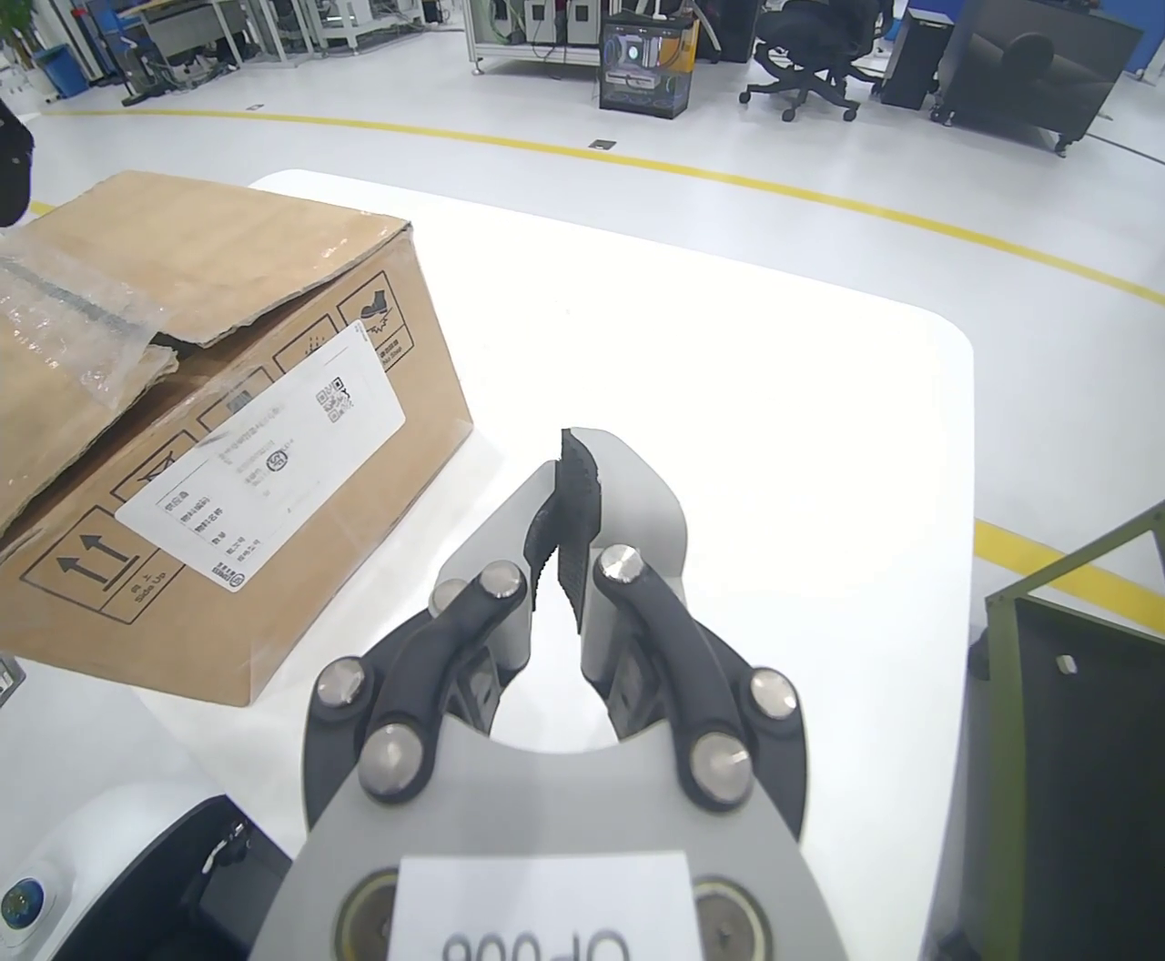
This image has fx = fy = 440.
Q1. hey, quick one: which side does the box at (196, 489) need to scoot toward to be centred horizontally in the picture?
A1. Right.

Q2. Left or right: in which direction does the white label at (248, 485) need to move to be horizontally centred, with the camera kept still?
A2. Right.

